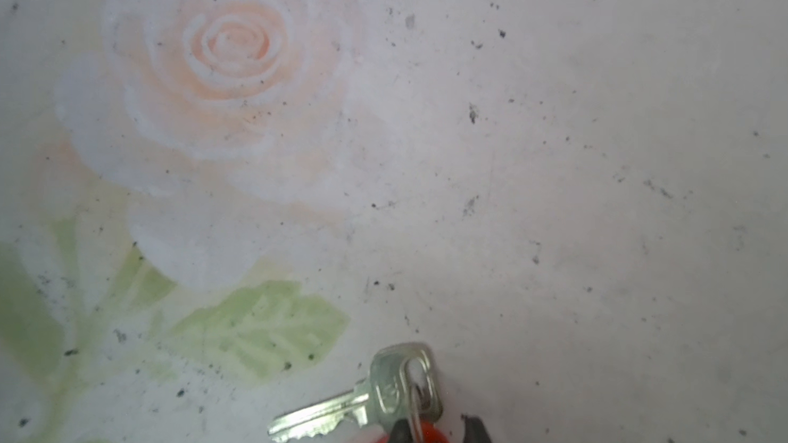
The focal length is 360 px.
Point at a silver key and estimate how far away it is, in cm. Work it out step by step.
Location: (402, 367)
Endpoints: (292, 411), (435, 378)
Span in pixels = sqrt((435 - 292)**2 + (411 - 378)**2) = 147 px
True span ~ 4.5 cm
Depth = focal length * true span / span in pixels = 360 * 4.5 / 147 = 11.0 cm
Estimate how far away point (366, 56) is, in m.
0.127
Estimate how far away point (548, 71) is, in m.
0.128
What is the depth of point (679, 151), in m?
0.124
